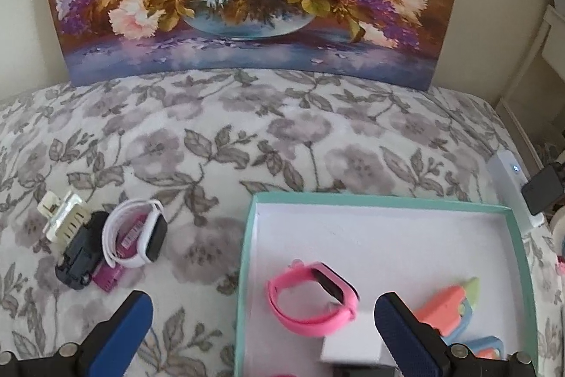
How wide must the gripper open to fit around the pink watch?
About 0.049 metres
So how far away from us is the pink watch in this picture?
About 0.148 metres
